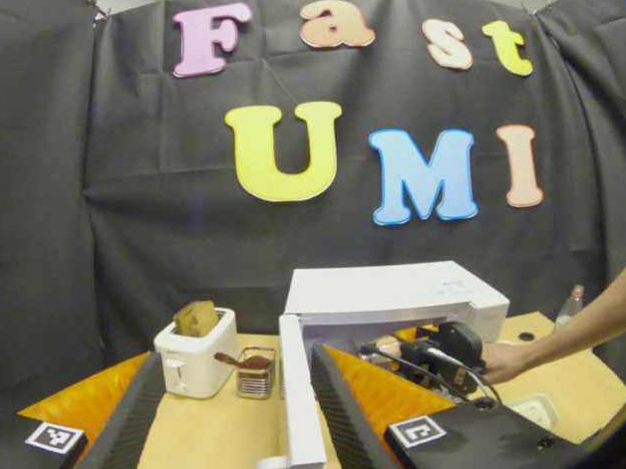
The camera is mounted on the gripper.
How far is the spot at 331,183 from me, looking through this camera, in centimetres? 91.2 centimetres.
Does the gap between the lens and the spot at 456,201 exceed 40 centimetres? Yes.
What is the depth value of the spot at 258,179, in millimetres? 889 millimetres.
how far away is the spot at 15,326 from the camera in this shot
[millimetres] 498 millimetres.
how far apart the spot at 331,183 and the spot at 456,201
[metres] 0.411 metres.
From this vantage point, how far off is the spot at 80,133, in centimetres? 76.7 centimetres.
